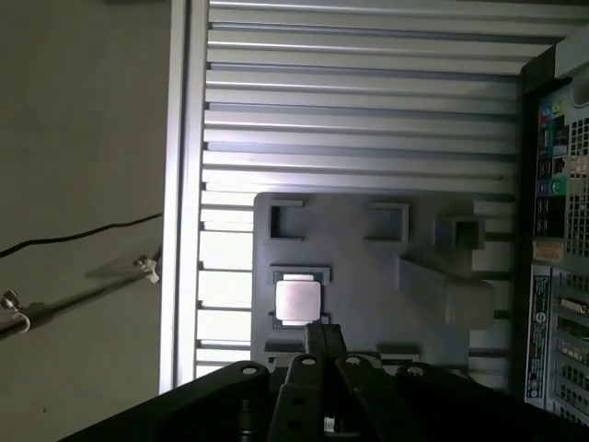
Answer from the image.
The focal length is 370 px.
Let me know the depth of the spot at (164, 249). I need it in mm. Approx. 355 mm.
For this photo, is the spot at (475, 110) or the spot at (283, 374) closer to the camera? The spot at (283, 374).
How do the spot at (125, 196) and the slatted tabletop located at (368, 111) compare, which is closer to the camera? The slatted tabletop located at (368, 111).
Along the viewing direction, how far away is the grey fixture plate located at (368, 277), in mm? Approx. 358 mm.
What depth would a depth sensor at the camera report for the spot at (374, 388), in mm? Approx. 94 mm.
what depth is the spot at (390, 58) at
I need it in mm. Approx. 360 mm.
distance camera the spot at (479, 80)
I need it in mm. Approx. 360 mm.
